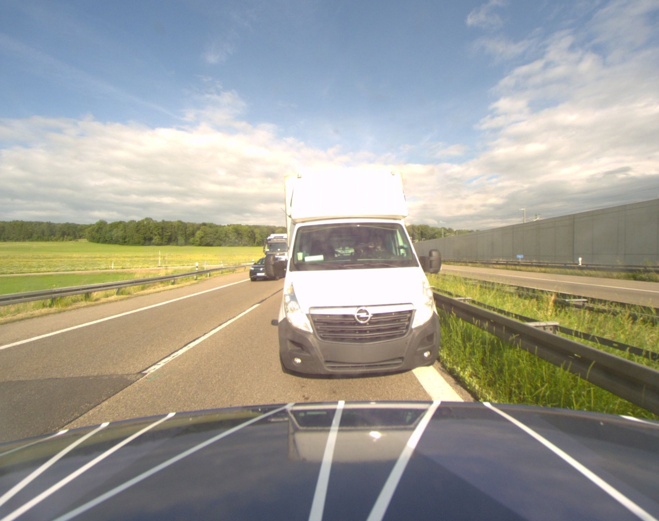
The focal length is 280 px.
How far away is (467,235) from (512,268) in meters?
25.2

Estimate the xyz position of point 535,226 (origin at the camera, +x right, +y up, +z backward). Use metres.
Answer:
(25.69, 4.24, -33.91)

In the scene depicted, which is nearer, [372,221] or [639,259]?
[372,221]

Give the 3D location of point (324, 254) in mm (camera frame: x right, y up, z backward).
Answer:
(-72, 110, -5004)

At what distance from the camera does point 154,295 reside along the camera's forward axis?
567 inches

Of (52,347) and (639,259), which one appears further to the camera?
(639,259)

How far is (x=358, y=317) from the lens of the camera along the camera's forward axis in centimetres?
302

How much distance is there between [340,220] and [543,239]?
38.1 m

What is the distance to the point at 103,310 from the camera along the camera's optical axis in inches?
416

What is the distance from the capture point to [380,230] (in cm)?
441

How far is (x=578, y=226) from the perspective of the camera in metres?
27.8

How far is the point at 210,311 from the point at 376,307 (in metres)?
7.75

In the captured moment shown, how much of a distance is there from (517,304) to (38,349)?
1021 cm

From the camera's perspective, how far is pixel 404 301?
10.5ft

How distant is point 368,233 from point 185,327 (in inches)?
223

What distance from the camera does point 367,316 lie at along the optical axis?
9.84 ft

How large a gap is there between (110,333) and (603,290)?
18960 mm

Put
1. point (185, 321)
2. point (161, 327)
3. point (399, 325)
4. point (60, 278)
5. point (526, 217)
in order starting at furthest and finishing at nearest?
point (526, 217) > point (60, 278) > point (185, 321) > point (161, 327) > point (399, 325)

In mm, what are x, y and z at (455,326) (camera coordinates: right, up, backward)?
(1905, -995, -4177)

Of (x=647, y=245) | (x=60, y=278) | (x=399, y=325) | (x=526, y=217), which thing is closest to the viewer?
(x=399, y=325)

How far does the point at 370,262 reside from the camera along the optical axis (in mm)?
4982

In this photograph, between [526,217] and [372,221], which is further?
[526,217]

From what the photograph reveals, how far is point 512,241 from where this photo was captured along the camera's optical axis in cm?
3843
